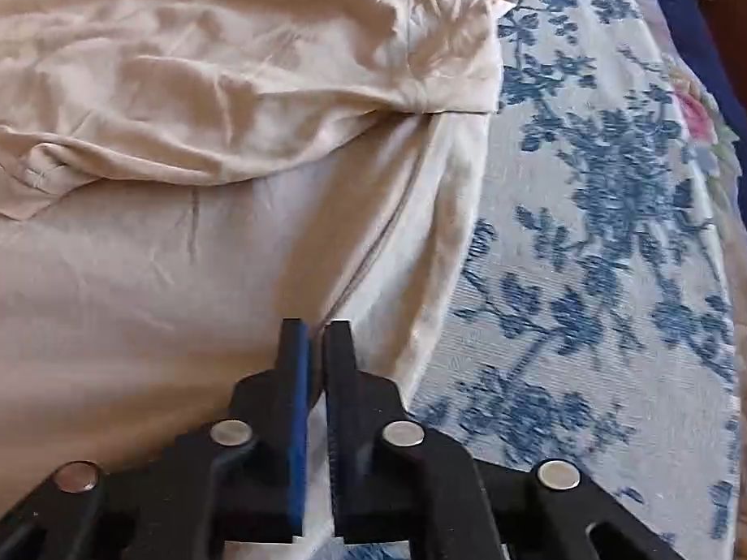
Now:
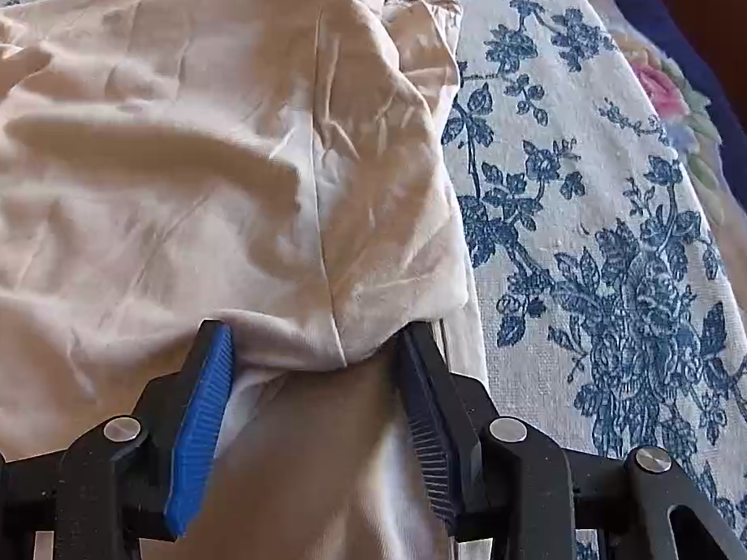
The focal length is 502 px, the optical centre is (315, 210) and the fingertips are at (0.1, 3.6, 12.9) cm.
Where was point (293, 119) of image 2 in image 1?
out of view
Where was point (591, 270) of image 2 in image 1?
[592, 129]
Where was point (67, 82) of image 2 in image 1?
out of view
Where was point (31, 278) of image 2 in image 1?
[180, 51]
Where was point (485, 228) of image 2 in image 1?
[520, 86]
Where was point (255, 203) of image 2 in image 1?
[362, 29]
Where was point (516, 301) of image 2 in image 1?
[536, 129]
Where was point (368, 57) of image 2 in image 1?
out of view
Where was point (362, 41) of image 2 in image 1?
out of view
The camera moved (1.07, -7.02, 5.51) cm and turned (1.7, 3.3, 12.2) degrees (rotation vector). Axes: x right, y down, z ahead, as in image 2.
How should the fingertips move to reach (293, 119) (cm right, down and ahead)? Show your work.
In image 1: out of view, so can't triangulate
Estimated depth ≈ 16.8 cm
Right of the camera = (x − centre x) × depth ÷ focal length = (293 − 315) × 16.8 ÷ 502 = -0.7 cm
Down from the camera = (y − centre y) × depth ÷ focal length = (119 − 210) × 16.8 ÷ 502 = -3.0 cm
From the fingertips = (right, down, depth) − fingertips = (-0.7, -3.0, 16.8) − (0.1, 3.6, 12.9) = (-0.8, -6.6, 3.9) cm
Would closing now pinch that exact spot? no
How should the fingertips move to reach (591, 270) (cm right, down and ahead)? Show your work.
In image 1: (592, 129)
Lens distortion: too large to triangulate
Estimated depth ≈ 13.9 cm
Right of the camera ≈ 8.6 cm
Down from the camera ≈ 1.9 cm
From the fingertips = (right, down, depth) − fingertips = (8.6, 1.9, 13.9) − (0.1, 3.6, 12.9) = (8.5, -1.7, 1.0) cm
Would closing now pinch that exact spot? no
